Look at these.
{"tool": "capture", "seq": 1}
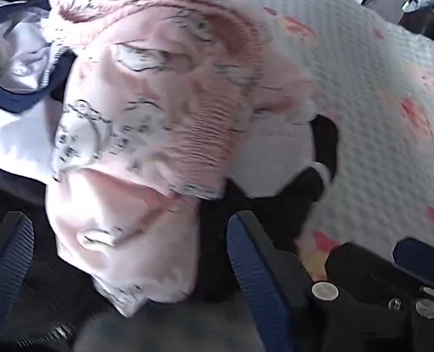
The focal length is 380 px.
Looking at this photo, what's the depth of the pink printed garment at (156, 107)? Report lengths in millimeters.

Roughly 165 millimeters

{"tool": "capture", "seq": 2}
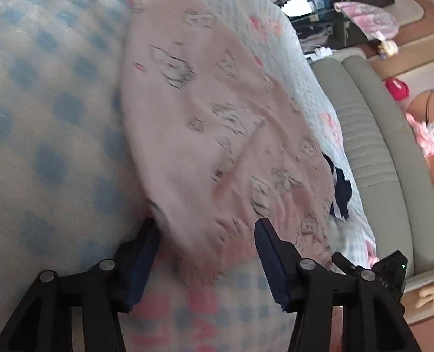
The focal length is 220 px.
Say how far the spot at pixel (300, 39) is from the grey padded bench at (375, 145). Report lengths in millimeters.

Roughly 1572 millimeters

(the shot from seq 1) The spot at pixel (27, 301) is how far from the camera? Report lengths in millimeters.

Roughly 162 millimeters

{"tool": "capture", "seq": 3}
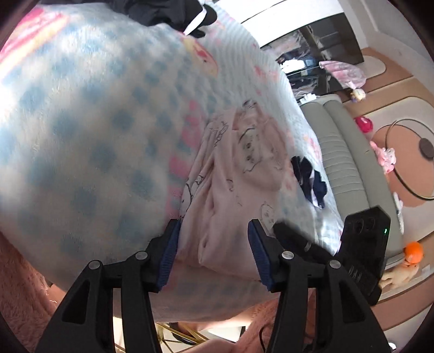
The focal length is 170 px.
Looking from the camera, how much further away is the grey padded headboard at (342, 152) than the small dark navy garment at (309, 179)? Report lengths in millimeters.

Roughly 427 millimeters

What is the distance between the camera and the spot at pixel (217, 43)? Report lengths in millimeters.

Roughly 418 millimeters

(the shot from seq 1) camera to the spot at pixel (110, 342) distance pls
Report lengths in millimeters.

Roughly 203 millimeters

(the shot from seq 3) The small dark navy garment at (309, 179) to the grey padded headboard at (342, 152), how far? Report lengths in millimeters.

Roughly 770 millimeters

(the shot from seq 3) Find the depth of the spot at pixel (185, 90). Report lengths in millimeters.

Roughly 181 millimeters

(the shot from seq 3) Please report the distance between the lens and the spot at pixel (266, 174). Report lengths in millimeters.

Roughly 163 millimeters

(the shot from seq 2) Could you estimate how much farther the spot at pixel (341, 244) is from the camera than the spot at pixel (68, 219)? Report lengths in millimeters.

Roughly 394 millimeters

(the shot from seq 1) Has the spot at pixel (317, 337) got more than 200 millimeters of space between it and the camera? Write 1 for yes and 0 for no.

0

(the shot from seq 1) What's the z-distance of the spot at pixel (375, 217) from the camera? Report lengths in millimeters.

Roughly 446 millimeters

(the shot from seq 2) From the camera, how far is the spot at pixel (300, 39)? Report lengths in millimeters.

Roughly 1833 millimeters

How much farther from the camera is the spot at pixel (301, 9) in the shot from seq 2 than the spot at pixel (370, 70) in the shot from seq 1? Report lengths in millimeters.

768 millimeters

